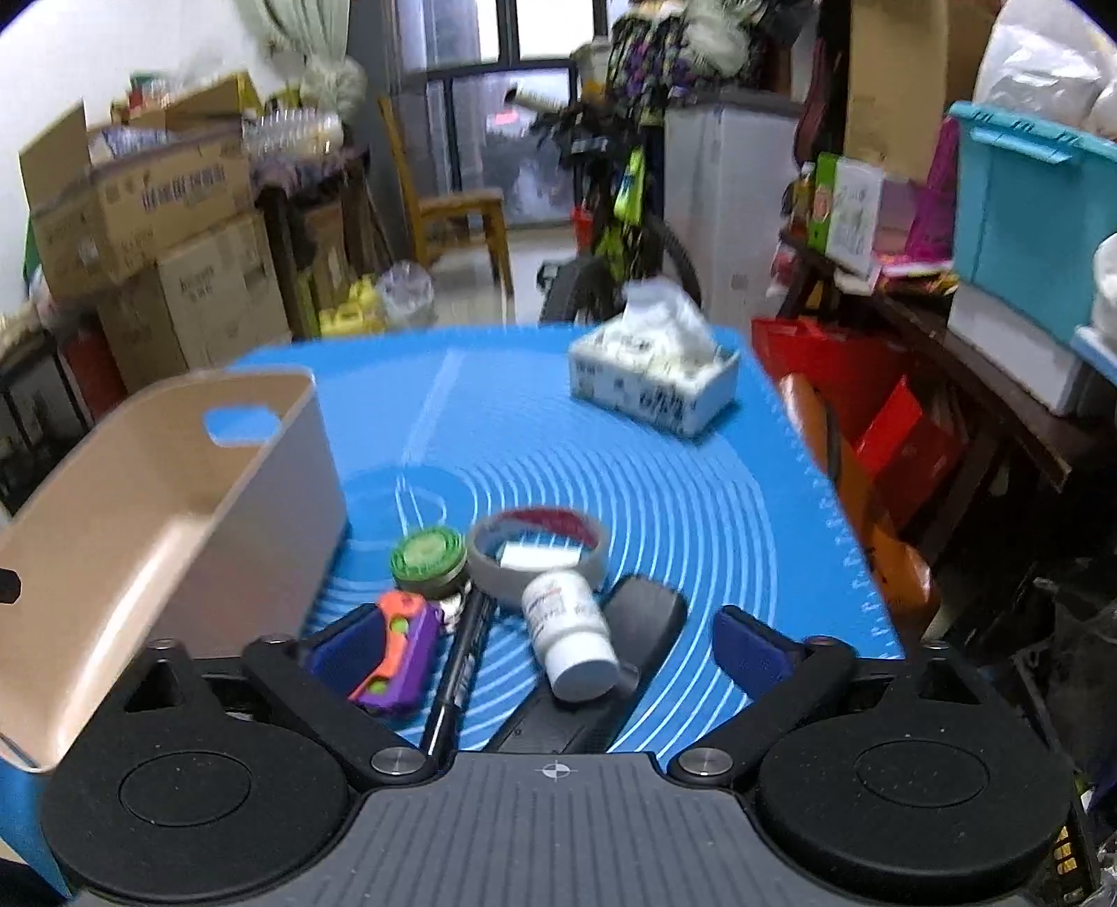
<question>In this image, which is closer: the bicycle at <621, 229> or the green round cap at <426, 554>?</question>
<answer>the green round cap</answer>
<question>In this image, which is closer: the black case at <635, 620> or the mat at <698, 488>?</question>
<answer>the black case</answer>
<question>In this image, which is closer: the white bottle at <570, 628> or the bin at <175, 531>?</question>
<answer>the white bottle</answer>
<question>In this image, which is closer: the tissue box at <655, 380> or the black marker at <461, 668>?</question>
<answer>the black marker</answer>
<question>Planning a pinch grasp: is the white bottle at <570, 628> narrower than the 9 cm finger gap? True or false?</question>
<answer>true</answer>
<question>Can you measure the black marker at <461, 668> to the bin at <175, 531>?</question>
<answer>roughly 298 mm</answer>
